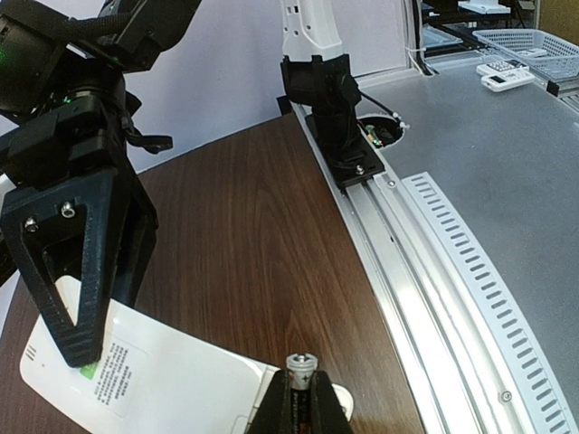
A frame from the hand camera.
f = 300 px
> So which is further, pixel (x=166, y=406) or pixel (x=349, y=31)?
pixel (x=349, y=31)
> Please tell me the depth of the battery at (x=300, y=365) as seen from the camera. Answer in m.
0.088
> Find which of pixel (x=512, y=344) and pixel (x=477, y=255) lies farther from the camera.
pixel (x=477, y=255)
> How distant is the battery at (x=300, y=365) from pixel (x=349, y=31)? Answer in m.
0.610
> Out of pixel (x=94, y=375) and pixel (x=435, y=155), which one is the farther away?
pixel (x=435, y=155)
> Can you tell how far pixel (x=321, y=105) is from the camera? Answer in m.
0.363
